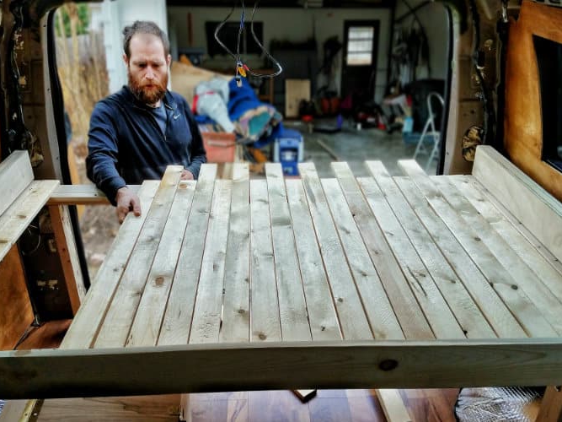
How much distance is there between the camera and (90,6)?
8.37 m

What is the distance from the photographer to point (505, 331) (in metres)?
1.80

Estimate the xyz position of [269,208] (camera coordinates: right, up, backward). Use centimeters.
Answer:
(-7, 2, -277)

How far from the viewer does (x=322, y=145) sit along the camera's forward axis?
1268cm

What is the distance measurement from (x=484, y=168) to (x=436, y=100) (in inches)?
395

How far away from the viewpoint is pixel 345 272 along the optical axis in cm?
217

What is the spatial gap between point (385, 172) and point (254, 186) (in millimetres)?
862

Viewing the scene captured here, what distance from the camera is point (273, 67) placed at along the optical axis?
15.5 m

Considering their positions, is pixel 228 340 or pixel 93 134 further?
pixel 93 134

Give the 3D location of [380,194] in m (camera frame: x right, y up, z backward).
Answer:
(0.58, 0.10, -2.97)

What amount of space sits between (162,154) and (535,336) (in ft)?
8.24

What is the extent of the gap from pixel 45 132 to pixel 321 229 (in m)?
1.89

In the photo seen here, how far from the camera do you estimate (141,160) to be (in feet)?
11.2

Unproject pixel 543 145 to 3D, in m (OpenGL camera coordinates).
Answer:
(1.41, 0.35, -2.74)

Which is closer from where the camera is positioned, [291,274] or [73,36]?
[291,274]

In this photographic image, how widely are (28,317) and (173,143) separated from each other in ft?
5.68

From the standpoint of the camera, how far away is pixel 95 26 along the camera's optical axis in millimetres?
8493

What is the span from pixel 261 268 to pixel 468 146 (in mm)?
1849

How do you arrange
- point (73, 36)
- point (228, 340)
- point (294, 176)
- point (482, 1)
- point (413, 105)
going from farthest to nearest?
point (413, 105), point (294, 176), point (73, 36), point (482, 1), point (228, 340)

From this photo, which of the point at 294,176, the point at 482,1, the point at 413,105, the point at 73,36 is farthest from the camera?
the point at 413,105

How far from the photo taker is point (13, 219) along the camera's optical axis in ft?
8.61

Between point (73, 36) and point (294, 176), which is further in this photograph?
point (294, 176)

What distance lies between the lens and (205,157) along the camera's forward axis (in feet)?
12.6
